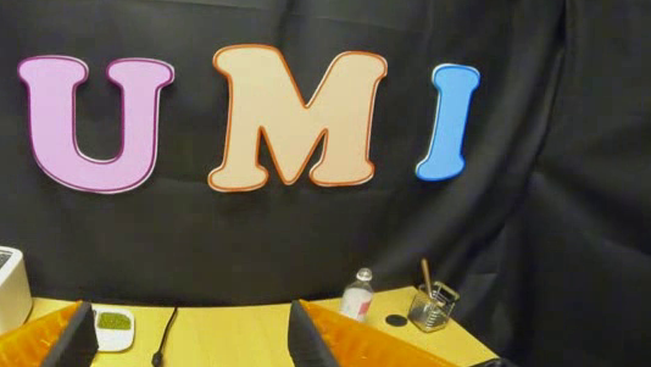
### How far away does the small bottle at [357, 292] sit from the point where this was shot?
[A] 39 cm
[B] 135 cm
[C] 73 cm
[C] 73 cm

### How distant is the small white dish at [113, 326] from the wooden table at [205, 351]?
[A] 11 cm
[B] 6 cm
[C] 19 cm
[C] 19 cm

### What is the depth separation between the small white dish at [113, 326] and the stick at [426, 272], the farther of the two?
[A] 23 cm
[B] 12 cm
[A] 23 cm

